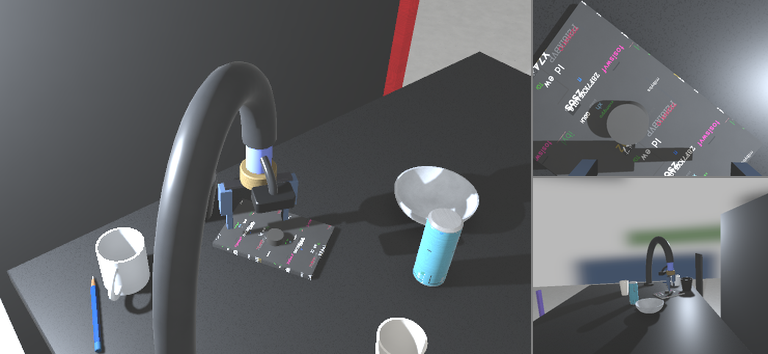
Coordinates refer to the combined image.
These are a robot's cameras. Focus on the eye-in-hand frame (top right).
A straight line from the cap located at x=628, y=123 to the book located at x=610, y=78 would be 0.038 m long.
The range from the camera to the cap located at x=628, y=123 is 0.109 m.
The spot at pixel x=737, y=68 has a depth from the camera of 0.129 m.
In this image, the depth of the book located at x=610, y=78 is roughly 0.121 m.
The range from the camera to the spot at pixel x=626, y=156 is 0.125 m.
